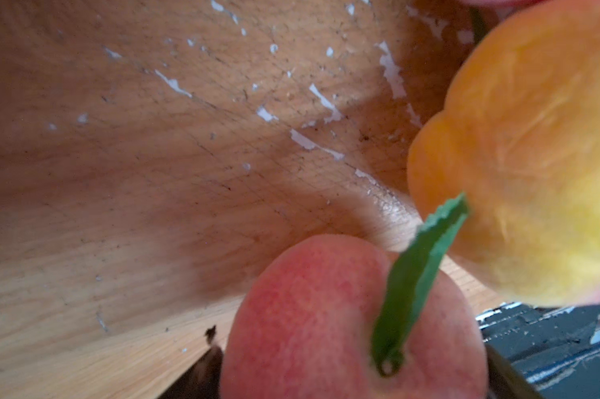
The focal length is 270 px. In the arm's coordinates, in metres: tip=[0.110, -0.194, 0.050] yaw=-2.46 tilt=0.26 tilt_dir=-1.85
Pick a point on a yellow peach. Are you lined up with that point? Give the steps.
Yellow peach: pixel (575, 140)
Going straight down, the gripper lands at: (321, 293)
Error right in the picture ≈ 0.039 m
Error up in the picture ≈ 0.073 m
Picture right, in the arm's axes = (cos(yaw), sin(yaw)) = (cos(-2.46), sin(-2.46)) = (-0.777, -0.630)
Picture up, in the arm's axes = (-sin(yaw), cos(yaw)) = (0.630, -0.777)
Move = error right × picture right + error up × picture up = 0.039 × (-0.777, -0.630) + 0.073 × (0.630, -0.777) = (0.016, -0.081) m
New position = tip + move = (0.110, -0.194) + (0.016, -0.081) = (0.126, -0.275) m
Length of the move = √(0.016² + (-0.081)²) = 0.083 m
Lined up (within 0.02 m)? 0.083 ≥ 0.02, so no
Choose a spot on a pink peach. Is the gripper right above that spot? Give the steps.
Pink peach: pixel (324, 350)
Going straight down, the gripper lands at: (321, 293)
Error right in the picture ≈ -0.009 m
Error up in the picture ≈ 0.028 m, ignoring height (the point only appears below the landing spot because of the viewpoint)
Picture right, in the arm's axes = (cos(yaw), sin(yaw)) = (cos(-2.46), sin(-2.46)) = (-0.777, -0.630)
Picture up, in the arm's axes = (-sin(yaw), cos(yaw)) = (0.630, -0.777)
Move = error right × picture right + error up × picture up = -0.009 × (-0.777, -0.630) + 0.028 × (0.630, -0.777) = (0.025, -0.016) m
New position = tip + move = (0.110, -0.194) + (0.025, -0.016) = (0.135, -0.210) m
Length of the move = √(0.025² + (-0.016)²) = 0.030 m
Lined up (within 0.02 m)? 0.030 ≥ 0.02, so no
